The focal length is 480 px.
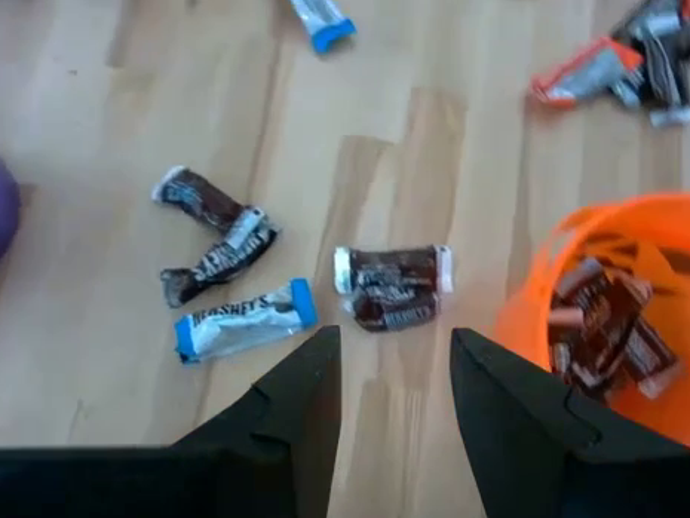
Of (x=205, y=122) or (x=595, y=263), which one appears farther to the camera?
(x=205, y=122)

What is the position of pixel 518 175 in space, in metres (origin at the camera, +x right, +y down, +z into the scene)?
(0.126, -0.060, 0.346)

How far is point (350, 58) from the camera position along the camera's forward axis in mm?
356

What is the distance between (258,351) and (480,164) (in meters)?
0.203

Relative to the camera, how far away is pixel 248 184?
33.4cm

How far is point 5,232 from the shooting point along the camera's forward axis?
308mm

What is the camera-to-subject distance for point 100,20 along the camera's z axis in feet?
1.156

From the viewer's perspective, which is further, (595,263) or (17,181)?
(17,181)

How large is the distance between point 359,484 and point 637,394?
0.607 ft

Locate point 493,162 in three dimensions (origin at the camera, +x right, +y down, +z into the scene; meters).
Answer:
(0.108, -0.070, 0.347)

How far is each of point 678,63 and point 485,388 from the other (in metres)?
0.383

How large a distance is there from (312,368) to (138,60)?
0.342 m

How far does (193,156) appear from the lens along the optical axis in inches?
13.24

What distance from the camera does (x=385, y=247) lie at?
1.085 ft

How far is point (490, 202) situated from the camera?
34.1 cm

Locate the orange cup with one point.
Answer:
[647,322]

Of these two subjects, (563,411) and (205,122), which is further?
(205,122)

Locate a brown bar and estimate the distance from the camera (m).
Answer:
[391,275], 0.315 m

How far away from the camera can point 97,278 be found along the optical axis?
31.7 cm
